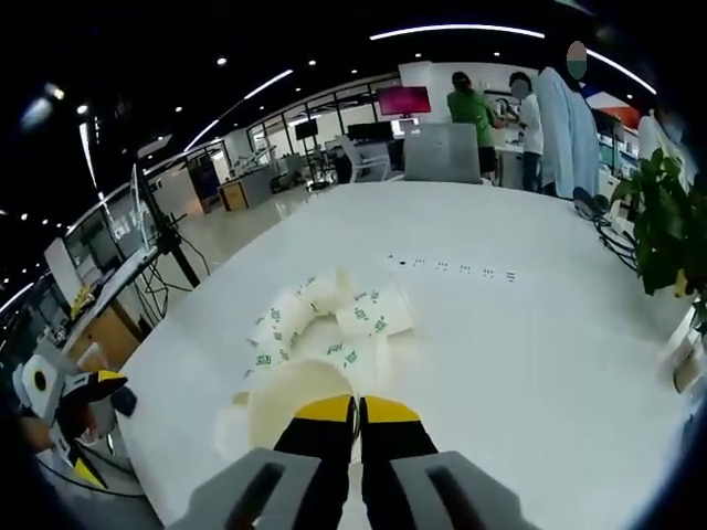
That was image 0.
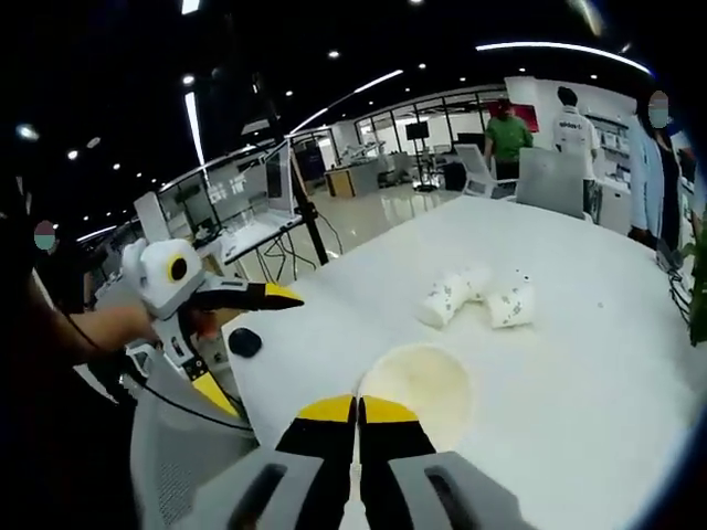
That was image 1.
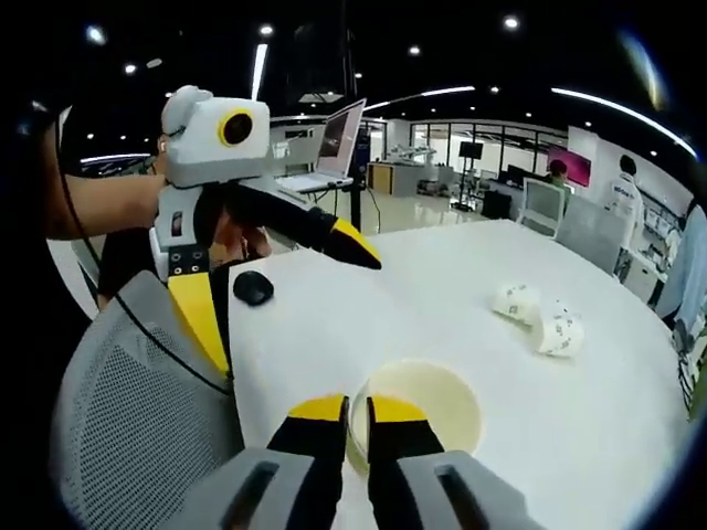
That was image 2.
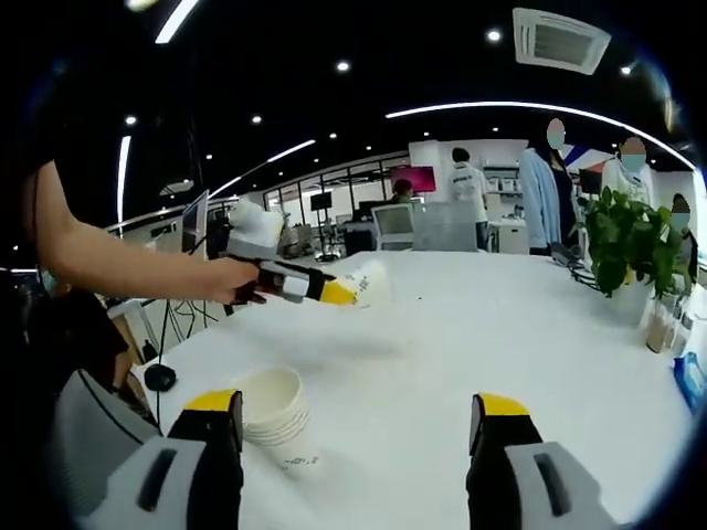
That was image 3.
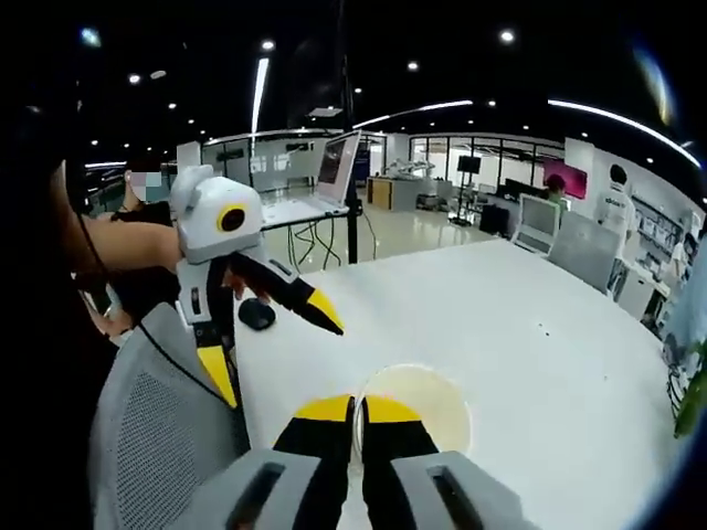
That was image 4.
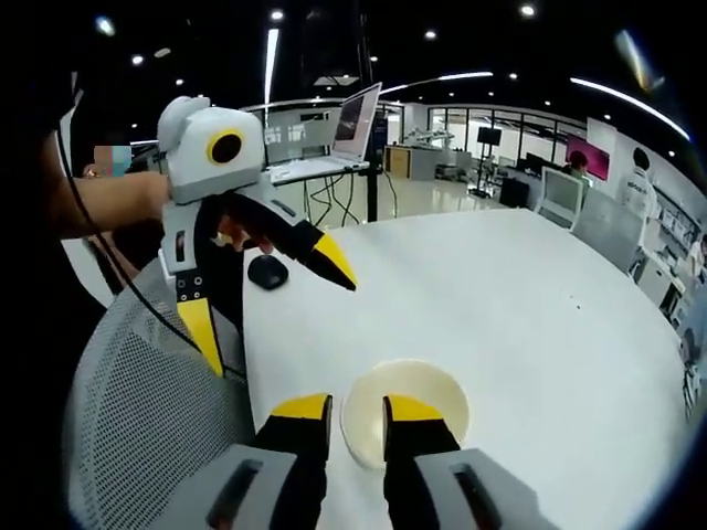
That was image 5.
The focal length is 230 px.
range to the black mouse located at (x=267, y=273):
40 centimeters
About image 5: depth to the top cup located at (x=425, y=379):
14 centimeters
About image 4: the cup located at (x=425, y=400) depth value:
13 centimeters
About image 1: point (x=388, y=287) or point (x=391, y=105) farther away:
Point (x=391, y=105)
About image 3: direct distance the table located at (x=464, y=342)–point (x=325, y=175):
597 centimeters
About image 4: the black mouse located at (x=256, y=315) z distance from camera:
43 centimeters
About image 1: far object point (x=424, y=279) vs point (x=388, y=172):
Point (x=388, y=172)
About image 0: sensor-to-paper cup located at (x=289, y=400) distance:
12 centimeters
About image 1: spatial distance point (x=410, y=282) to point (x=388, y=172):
514 centimeters
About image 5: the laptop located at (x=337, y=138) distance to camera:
73 centimeters
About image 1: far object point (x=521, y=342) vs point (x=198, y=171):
Point (x=198, y=171)
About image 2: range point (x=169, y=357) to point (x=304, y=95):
572 centimeters
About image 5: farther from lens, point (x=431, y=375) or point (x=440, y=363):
Point (x=440, y=363)
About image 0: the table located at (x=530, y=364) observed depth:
21 centimeters
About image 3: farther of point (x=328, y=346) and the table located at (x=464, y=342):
Point (x=328, y=346)
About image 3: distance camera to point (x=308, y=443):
17 centimeters
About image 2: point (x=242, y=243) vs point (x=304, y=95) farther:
Point (x=304, y=95)
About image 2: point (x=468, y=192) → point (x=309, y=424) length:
528 centimeters
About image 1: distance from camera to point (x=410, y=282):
52 centimeters
